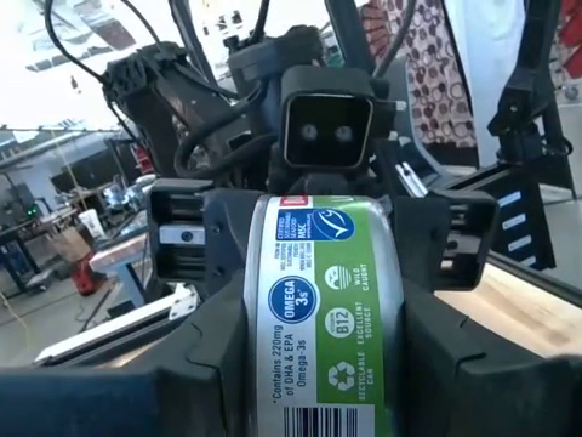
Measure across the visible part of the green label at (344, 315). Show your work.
True span ~ 1.3 cm
Endpoints: (317, 317), (380, 314)
Span in pixels = sqrt((380 - 317)**2 + (317 - 314)**2) = 63 px
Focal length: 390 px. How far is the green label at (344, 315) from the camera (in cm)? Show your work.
Distance = focal length * true span / span in pixels = 390 * 1.3 / 63 = 8.0 cm
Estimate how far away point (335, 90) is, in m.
0.192
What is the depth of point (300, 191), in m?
0.210
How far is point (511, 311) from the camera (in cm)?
39.6
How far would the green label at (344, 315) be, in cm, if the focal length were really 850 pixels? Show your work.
Distance = focal length * true span / span in pixels = 850 * 1.3 / 63 = 17.5 cm
